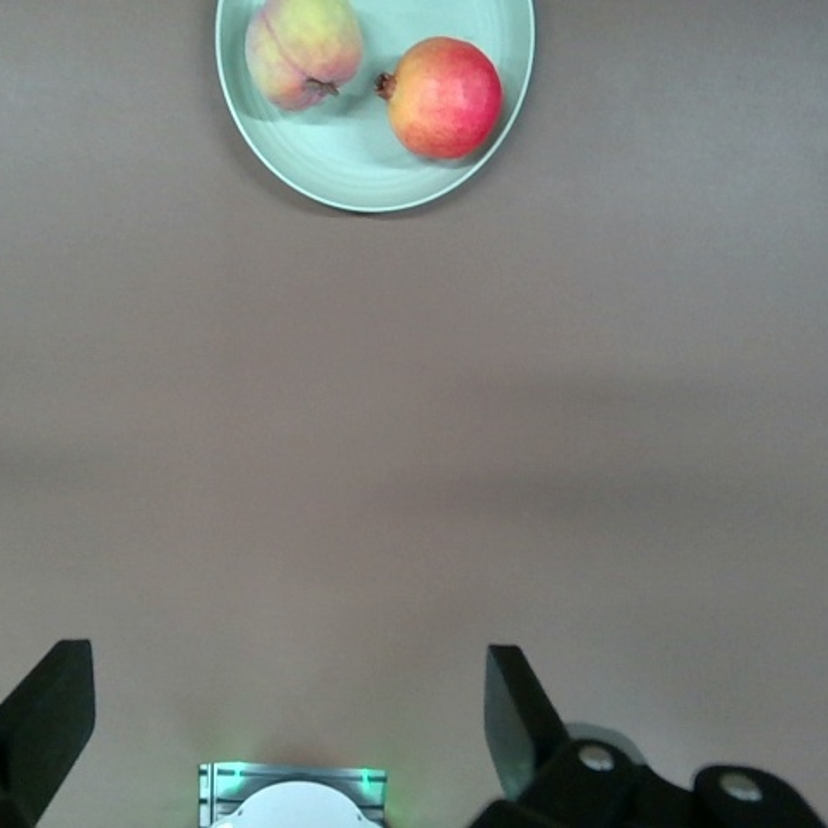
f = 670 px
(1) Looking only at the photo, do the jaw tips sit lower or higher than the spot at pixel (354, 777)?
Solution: In the photo, the jaw tips appear higher than the spot at pixel (354, 777).
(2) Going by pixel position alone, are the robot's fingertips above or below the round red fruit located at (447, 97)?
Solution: The robot's fingertips appear below the round red fruit located at (447, 97) in the image.
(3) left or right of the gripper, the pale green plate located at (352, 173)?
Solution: Right.
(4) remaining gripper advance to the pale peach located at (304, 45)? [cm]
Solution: Something like 30.0 cm.
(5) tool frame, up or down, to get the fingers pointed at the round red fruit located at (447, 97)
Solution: It's up in the gripper's frame.
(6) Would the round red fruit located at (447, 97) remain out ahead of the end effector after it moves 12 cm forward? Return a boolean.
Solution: True
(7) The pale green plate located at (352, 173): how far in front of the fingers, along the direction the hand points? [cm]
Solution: 37.1 cm forward.
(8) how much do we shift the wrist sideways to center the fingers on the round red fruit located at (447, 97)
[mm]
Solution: Maybe 84 mm to the right.
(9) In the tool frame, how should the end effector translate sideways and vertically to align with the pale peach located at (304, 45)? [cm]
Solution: It's 0.9 cm to the left and 26.8 cm up in the gripper's frame.
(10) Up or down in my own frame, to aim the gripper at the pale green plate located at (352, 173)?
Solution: Go up.
